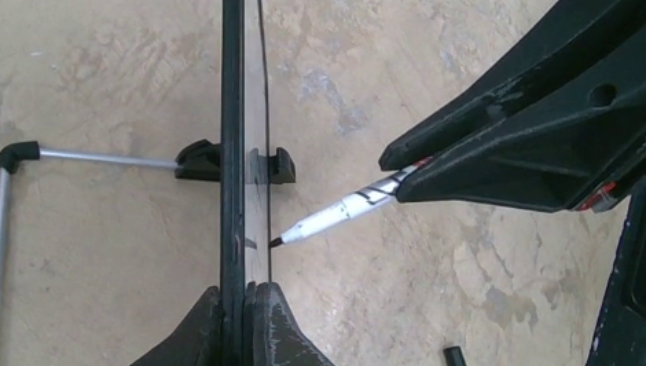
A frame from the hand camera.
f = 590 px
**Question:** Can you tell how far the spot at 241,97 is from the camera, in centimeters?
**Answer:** 14.6

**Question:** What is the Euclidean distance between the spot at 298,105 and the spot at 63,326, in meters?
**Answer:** 0.205

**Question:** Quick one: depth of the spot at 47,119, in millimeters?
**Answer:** 328

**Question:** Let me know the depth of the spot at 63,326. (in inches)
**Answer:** 11.8

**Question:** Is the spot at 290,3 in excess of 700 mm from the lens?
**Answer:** No.

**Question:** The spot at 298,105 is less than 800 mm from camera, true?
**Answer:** Yes.

